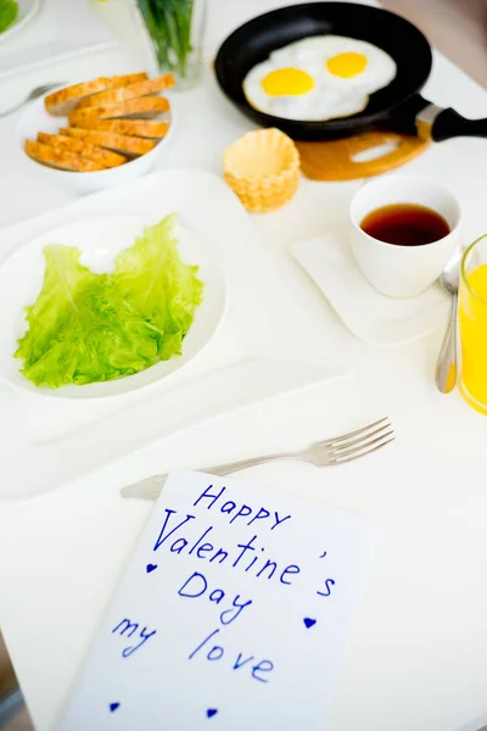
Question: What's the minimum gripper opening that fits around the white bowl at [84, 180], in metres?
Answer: About 0.117 m across.

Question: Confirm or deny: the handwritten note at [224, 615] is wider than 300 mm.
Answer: no

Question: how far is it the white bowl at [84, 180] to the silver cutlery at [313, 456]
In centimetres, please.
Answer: Around 32.8 cm.

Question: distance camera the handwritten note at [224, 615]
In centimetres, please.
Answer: It's 63.1 cm away.

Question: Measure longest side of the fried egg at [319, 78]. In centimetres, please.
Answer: 14.1 cm, roughly.

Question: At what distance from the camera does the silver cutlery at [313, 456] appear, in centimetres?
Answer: Roughly 69.2 cm.

